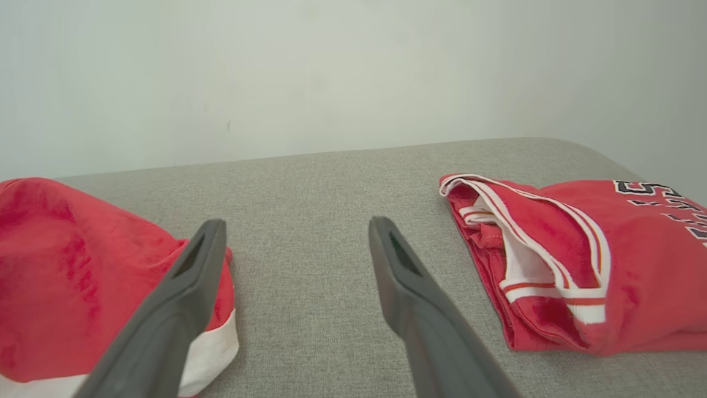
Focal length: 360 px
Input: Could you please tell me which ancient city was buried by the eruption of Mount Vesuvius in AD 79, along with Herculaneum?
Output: Pompeii
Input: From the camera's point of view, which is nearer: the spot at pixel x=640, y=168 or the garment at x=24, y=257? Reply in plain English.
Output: Of the spot at pixel x=640, y=168 and the garment at x=24, y=257, the shallower in depth is the garment at x=24, y=257.
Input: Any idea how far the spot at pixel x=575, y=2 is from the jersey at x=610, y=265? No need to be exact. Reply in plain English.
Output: Measured in 3D, the distance from the spot at pixel x=575, y=2 to the jersey at x=610, y=265 is 21 inches.
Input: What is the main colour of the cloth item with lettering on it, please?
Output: The cloth item with lettering is mainly red.
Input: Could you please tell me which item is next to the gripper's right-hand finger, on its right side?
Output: The folded garment with lettering
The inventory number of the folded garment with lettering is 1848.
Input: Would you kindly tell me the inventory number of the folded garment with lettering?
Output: 1848
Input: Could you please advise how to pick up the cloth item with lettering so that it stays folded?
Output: Support it from underneath
